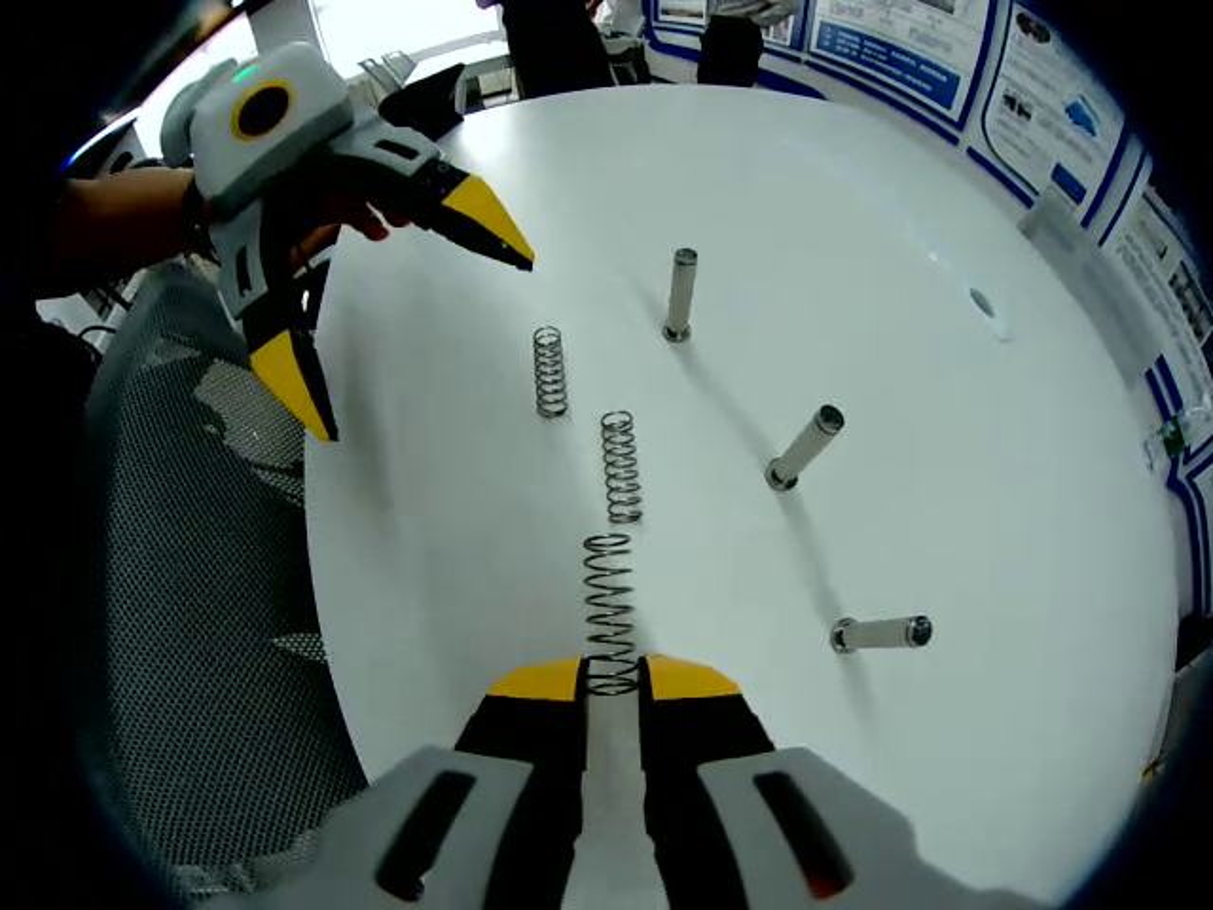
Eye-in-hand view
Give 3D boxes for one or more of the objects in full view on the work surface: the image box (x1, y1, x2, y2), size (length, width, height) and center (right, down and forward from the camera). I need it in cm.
1. silver metal cylinder: [830, 616, 932, 654], [1.4, 1.3, 5.7], [10.6, 7.0, 12.1] cm
2. silver metal cylinder: [766, 404, 845, 491], [1.2, 1.2, 5.7], [8.2, -0.1, 15.5] cm
3. silver metal cylinder: [661, 248, 697, 343], [1.3, 0.8, 5.7], [3.8, -8.0, 19.3] cm

